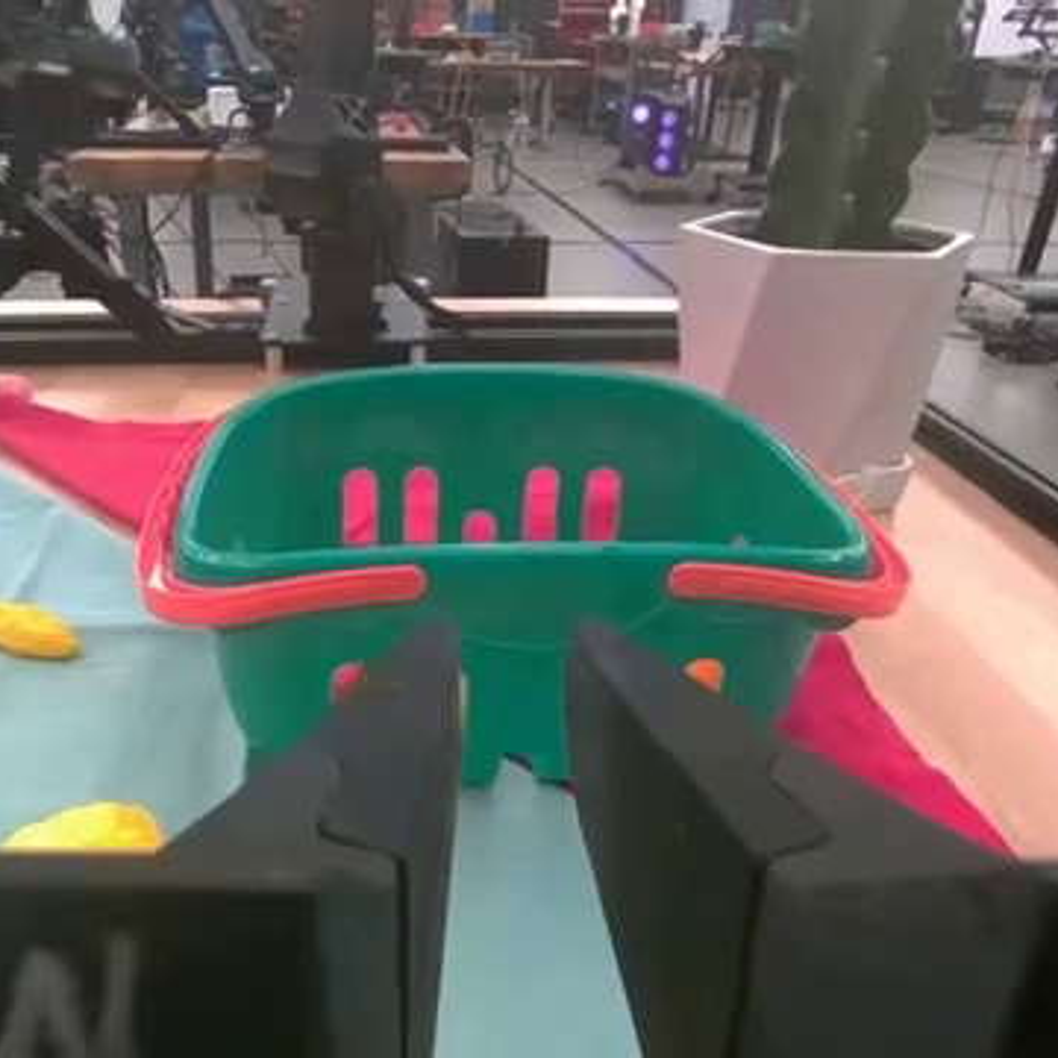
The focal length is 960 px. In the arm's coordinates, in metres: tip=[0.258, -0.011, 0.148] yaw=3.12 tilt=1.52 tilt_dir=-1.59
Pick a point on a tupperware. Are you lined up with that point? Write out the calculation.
Tupperware: pixel (504, 559)
Where the gripper would land if lowered vertically: below the image
Gap right in the image ≈ 0.014 m
Gap up in the image ≈ 0.140 m
Image right, in the arm's axes = (cos(yaw), sin(yaw)) = (cos(3.12), sin(3.12)) = (-1.000, 0.022)
Image up, in the arm's axes = (-sin(yaw), cos(yaw)) = (-0.022, -1.000)
Move = gap right * image right + gap up * image up = 0.014 * (-1.000, 0.022) + 0.140 * (-0.022, -1.000) = (-0.017, -0.140) m
Goal = tip + move = (0.258, -0.011) + (-0.017, -0.140) = (0.241, -0.151) m
Distance to move = sqrt((-0.017)^2 + (-0.140)^2) = 0.141 m
Lined up (within 0.02 m)? 0.141 >= 0.02, so no
